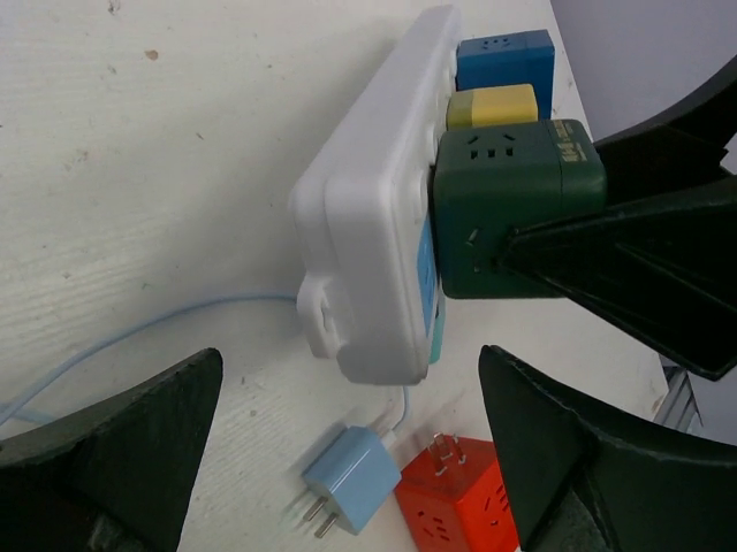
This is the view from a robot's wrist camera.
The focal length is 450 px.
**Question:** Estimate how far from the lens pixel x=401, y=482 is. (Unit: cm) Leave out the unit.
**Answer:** 29.1

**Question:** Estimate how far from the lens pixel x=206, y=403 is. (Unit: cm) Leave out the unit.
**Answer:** 13.5

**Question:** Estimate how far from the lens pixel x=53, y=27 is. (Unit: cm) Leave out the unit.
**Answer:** 21.0

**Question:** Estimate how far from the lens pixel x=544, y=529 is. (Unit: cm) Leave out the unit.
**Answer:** 9.7

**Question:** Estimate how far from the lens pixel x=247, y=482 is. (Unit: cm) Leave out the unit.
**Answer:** 23.6

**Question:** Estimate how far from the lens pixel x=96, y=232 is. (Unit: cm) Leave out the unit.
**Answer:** 20.8

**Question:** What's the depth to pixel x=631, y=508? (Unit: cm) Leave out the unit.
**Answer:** 6.5

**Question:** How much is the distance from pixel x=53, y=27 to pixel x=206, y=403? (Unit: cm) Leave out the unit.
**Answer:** 20.1

